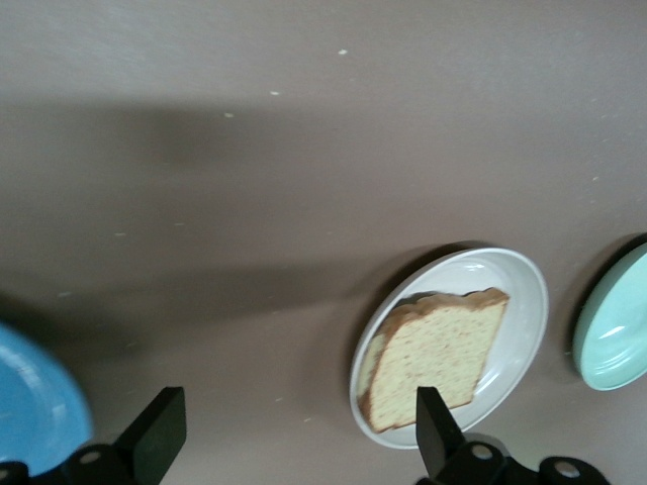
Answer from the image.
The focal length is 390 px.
Q: What is the distance between the camera and the beige plate seen at (x=526, y=294)?
Options: 16.6 cm | 35.5 cm
A: 35.5 cm
Q: Camera-to-point at (x=59, y=175) range?
Options: 45.1 cm | 68.4 cm | 29.8 cm | 19.7 cm
A: 19.7 cm
Q: What's the distance to the point at (x=191, y=464) from the camera position?
Options: 29.7 cm | 20.4 cm
A: 29.7 cm
